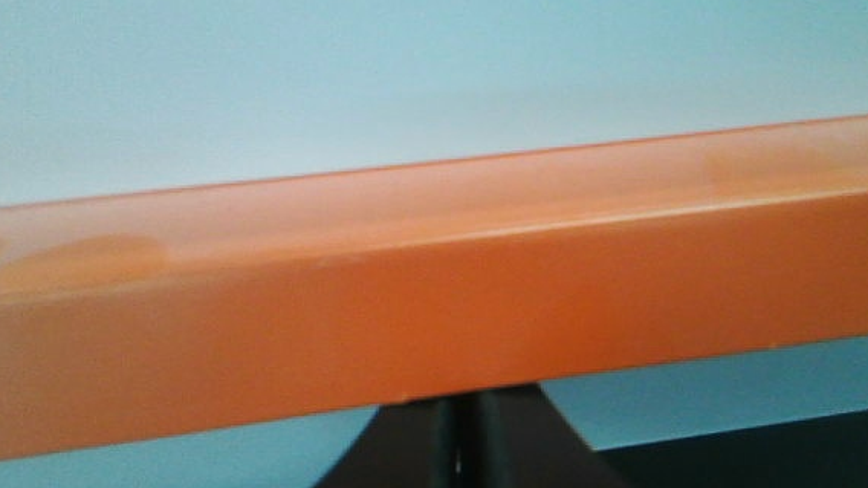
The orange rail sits 3.4 inches from the camera.
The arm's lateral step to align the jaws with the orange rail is 1.3 inches to the left.
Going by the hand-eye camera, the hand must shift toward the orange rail up.
